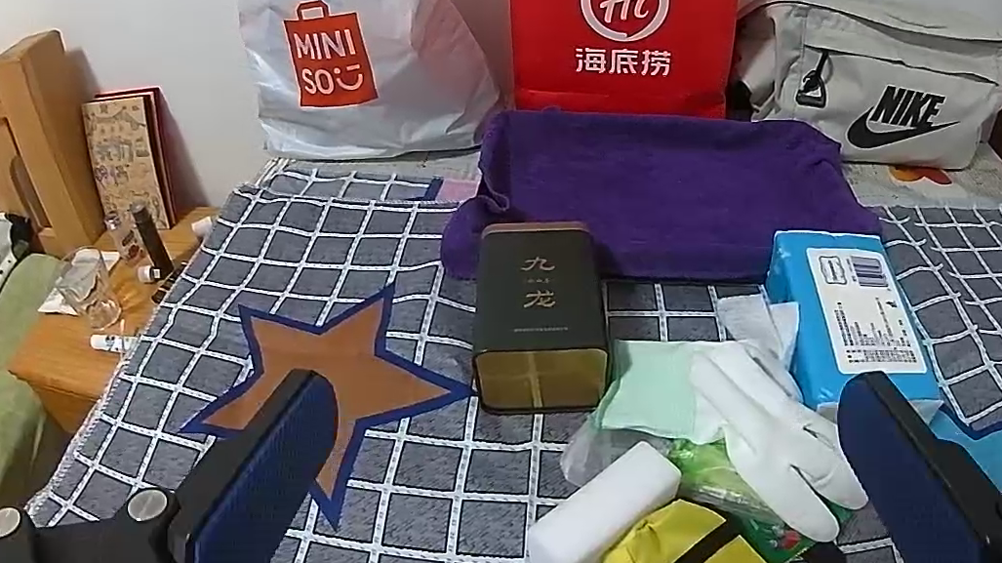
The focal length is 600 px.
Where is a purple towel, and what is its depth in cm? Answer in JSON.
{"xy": [677, 198], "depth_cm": 55.9}
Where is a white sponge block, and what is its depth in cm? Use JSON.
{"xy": [569, 542], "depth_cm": 25.5}
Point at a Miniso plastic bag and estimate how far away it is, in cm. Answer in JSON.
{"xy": [363, 57], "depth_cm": 49.9}
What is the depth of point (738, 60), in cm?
64.5
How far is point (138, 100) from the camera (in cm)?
68.0
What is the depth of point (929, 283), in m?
0.455
